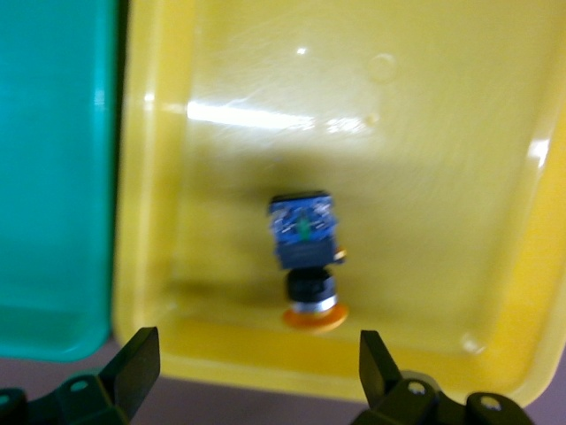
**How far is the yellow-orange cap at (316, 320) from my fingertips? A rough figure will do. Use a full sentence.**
From the end effector fingertips to the yellow-orange cap at (316, 320) it is 4 cm.

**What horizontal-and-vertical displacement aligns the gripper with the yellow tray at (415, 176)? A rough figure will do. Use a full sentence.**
Centering the claw on the yellow tray at (415, 176) means moving it 9 cm right and 8 cm up.

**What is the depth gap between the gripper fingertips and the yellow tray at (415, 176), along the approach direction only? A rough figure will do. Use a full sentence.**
The yellow tray at (415, 176) lies ahead of the gripper tips, along the gripper axis, by 5 cm.

